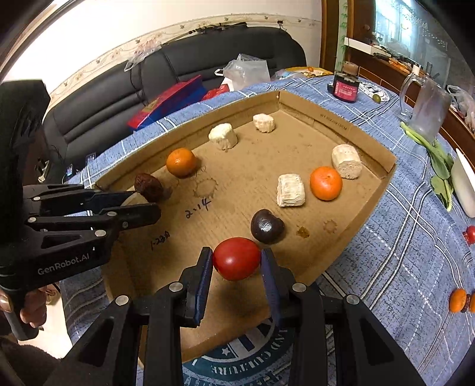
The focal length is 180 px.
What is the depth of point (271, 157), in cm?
20.2
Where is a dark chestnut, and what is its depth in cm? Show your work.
Pixel: (267, 227)
Endpoints: (252, 217), (279, 237)
Size in the image = sqrt((279 - 252)**2 + (237 - 217)**2) = 34 px
Real size ~ 2.6 cm
Depth = focal length * real size / size in the image = 180 * 2.6 / 34 = 13.8 cm
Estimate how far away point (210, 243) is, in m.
0.154
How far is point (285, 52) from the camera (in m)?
0.841
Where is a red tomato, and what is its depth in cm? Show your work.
Pixel: (236, 256)
Endpoints: (218, 273), (254, 242)
Size in the image = sqrt((254 - 218)**2 + (273 - 242)**2) = 48 px
Real size ~ 3.1 cm
Depth = focal length * real size / size in the image = 180 * 3.1 / 48 = 11.6 cm
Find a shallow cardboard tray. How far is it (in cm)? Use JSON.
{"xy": [236, 180], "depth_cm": 18.8}
